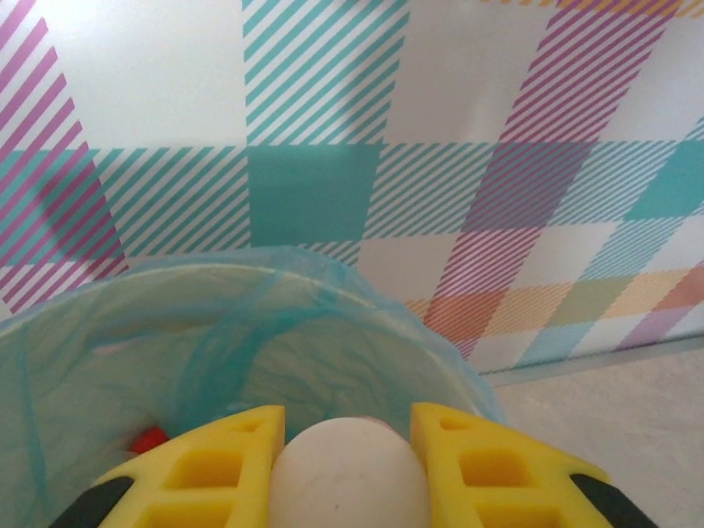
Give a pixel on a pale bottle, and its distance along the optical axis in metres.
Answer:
[348, 485], 0.064 metres

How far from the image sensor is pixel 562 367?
0.610 meters

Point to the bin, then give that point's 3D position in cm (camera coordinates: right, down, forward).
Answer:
(132, 329), at (-11.8, 3.5, 23.8)

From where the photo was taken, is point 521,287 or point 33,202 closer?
point 33,202

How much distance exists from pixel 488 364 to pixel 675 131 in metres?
0.343

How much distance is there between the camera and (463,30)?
24.2 cm

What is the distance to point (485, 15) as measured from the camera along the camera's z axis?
23.9 centimetres

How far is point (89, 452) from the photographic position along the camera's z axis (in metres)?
0.256

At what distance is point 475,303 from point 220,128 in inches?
12.58

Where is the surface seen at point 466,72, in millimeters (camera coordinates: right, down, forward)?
(74, -118, 261)

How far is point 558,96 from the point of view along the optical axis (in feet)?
0.950

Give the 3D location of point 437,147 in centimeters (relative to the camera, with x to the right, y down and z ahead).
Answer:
(6.3, -8.1, 29.8)

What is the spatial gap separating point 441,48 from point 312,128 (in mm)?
87

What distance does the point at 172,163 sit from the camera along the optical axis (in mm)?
259

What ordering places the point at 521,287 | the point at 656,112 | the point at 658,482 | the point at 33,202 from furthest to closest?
1. the point at 658,482
2. the point at 521,287
3. the point at 656,112
4. the point at 33,202

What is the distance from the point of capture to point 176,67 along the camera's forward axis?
22.1cm

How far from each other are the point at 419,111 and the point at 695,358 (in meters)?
0.645

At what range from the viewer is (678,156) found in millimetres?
364

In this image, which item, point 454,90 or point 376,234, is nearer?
point 454,90
